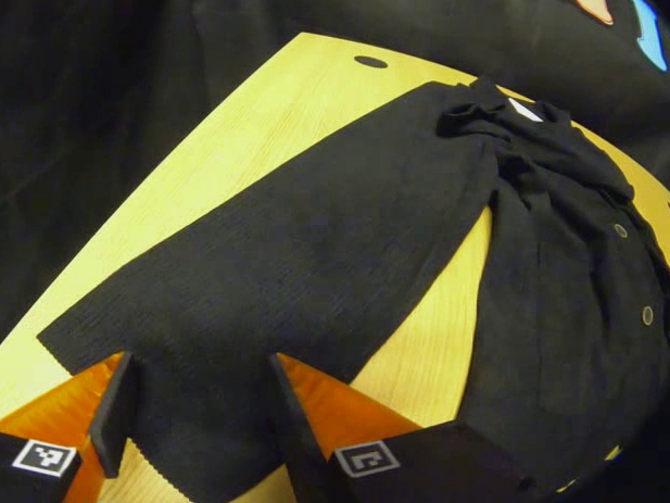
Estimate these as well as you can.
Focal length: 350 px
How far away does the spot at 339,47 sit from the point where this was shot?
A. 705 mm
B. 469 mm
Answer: B
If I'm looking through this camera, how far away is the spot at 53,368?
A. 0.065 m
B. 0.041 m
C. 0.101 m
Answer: C
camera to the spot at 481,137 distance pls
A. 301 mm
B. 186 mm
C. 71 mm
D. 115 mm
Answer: A
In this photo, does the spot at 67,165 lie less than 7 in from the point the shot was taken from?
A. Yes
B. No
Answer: B
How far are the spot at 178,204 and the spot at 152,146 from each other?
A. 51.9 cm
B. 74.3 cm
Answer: A
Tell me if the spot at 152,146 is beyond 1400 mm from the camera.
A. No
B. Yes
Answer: A
